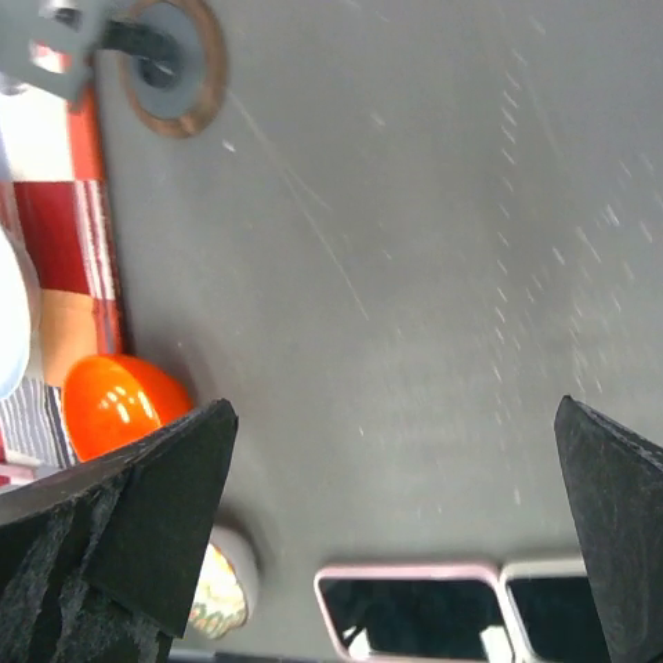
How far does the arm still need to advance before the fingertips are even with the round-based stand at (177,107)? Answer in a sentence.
The axial distance from the jaws to the round-based stand at (177,107) is 276 millimeters.

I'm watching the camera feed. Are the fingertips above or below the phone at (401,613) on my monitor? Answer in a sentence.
In the image, the fingertips are above the phone at (401,613).

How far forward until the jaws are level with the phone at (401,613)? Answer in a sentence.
Measured along the approach axis, the fingertips are short of the phone at (401,613) by 14 millimeters.

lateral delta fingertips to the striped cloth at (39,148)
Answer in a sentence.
To line the gripper up with the striped cloth at (39,148), it needs to move 297 millimeters to the left.

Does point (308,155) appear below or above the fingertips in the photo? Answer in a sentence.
In the photo, point (308,155) is above the fingertips.

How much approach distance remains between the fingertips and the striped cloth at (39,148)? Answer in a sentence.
Along where the gripper points, the separation between its tips and the striped cloth at (39,148) is 319 millimeters.

